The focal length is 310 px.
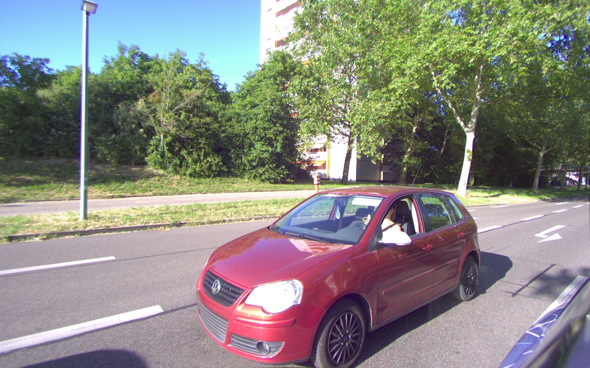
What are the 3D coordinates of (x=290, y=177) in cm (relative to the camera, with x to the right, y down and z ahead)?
(-5, -22, 2397)

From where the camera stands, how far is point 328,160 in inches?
1898

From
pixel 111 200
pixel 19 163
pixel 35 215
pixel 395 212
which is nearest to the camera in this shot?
pixel 395 212

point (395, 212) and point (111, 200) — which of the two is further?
point (111, 200)

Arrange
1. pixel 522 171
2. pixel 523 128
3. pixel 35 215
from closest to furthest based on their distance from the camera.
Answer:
1. pixel 35 215
2. pixel 523 128
3. pixel 522 171

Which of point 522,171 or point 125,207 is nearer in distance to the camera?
point 125,207

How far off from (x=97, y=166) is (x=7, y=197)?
17.2ft

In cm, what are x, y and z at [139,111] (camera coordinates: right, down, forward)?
(-992, -437, 1997)

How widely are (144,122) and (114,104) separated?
355cm

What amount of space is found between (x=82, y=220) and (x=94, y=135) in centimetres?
1201

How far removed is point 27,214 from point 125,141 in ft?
33.7

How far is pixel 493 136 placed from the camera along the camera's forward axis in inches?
1916

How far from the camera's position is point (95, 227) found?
27.6 feet

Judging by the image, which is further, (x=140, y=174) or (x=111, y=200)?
(x=140, y=174)

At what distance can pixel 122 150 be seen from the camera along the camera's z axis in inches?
759

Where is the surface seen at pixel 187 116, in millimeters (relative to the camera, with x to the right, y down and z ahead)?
(-6360, -3775, 18742)

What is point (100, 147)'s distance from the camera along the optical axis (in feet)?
59.9

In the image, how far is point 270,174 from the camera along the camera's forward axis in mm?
22231

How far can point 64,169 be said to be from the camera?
655 inches

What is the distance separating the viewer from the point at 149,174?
18191 millimetres

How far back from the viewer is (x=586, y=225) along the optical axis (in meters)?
10.8

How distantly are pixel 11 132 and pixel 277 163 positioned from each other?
16.0 metres

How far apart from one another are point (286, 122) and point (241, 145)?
445 centimetres
